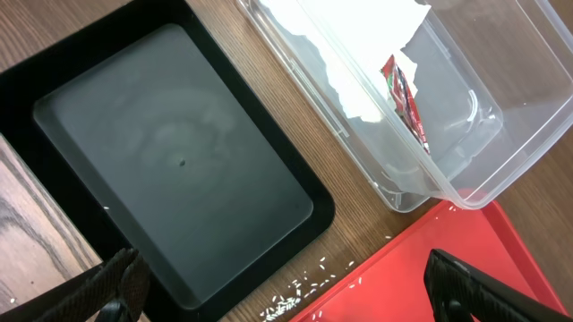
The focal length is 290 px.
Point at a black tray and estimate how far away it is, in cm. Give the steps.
Pixel: (141, 131)
Edges: (70, 37), (256, 285)
Size in the image = sqrt((256 - 70)^2 + (285 - 37)^2) = 310 px
Real size: about 29.1 cm
Depth = focal length * real size / size in the image = 290 * 29.1 / 310 = 27.2 cm
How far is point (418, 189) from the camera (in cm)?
29.0
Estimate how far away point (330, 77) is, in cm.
30.5
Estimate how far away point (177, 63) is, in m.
0.296
